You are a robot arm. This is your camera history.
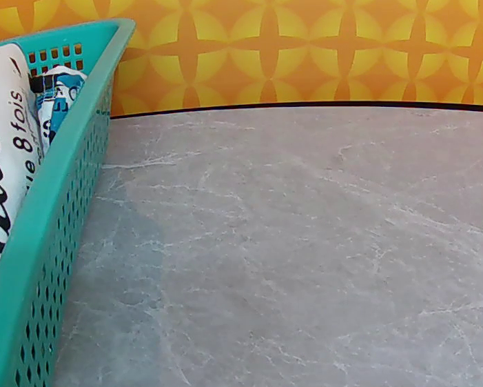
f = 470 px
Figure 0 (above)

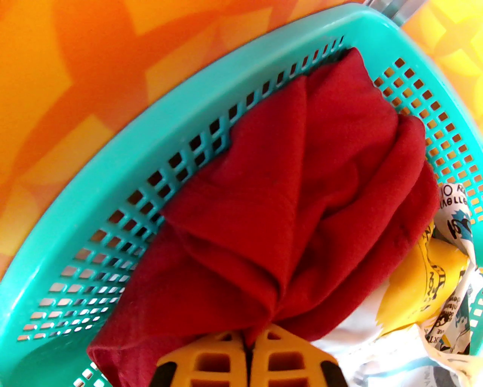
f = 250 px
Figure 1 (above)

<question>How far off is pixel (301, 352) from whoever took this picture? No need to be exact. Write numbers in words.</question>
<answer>Six centimetres.</answer>
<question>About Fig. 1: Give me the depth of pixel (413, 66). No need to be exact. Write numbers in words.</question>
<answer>Thirteen centimetres.</answer>
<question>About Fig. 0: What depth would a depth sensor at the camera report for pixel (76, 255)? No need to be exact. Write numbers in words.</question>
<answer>Twenty-seven centimetres.</answer>
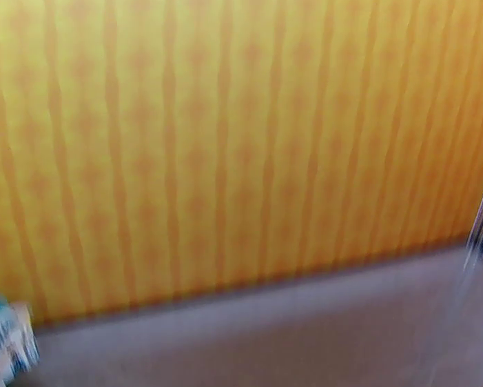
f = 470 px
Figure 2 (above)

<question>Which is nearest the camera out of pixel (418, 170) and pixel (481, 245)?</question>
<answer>Pixel (418, 170).</answer>
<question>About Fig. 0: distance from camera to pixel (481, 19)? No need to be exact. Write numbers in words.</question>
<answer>Forty-one centimetres.</answer>
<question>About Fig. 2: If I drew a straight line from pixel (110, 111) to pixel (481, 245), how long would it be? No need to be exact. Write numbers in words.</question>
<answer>Eighty-six centimetres.</answer>
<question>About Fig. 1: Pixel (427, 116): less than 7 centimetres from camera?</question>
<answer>No.</answer>
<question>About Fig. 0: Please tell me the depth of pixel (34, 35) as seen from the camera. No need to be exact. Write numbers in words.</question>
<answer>Thirty-four centimetres.</answer>
